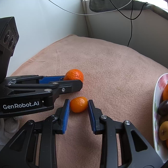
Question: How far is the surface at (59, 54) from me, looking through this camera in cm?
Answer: 24cm.

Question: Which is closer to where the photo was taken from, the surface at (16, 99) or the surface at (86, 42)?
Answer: The surface at (16, 99).

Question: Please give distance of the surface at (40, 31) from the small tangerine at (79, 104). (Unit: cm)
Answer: 31cm.

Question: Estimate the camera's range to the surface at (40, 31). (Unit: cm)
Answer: 23cm.

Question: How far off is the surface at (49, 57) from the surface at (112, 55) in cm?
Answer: 20cm.

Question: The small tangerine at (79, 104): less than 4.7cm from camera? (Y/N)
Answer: N.

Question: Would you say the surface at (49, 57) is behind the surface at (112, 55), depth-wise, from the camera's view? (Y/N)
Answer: Y.

